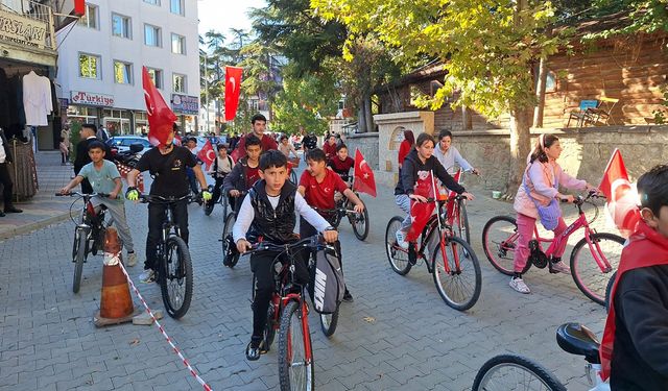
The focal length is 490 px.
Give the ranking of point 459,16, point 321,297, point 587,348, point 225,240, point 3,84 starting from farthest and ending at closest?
point 3,84, point 459,16, point 225,240, point 321,297, point 587,348

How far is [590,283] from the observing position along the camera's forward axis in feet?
17.8

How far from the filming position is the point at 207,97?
208ft

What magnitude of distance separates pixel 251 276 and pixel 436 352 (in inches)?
117

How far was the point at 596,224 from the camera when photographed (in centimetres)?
911

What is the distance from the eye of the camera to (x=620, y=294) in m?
1.75

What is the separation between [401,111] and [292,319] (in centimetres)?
2081

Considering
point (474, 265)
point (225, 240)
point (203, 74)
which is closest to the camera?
point (474, 265)

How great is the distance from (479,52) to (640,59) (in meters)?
5.76

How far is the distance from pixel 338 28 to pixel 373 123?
523cm

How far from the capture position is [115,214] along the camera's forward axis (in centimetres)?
632

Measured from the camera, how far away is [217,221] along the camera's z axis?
10.4 m

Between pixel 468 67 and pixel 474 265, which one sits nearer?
pixel 474 265

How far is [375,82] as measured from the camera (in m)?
21.4

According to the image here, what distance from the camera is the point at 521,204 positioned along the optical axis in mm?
5555

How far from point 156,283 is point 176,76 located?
36.4 metres

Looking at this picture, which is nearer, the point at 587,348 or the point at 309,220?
the point at 587,348

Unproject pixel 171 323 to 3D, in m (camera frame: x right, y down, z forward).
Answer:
(-1.60, 1.27, 4.80)

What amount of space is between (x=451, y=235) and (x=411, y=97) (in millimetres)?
17710

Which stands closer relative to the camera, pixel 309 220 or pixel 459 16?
pixel 309 220

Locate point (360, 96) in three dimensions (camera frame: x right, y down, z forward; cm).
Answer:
(122, -456, 2238)

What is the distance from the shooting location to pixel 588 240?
5.05 metres

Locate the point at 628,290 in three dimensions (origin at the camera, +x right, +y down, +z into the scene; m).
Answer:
(1.02, 0.33, 1.68)
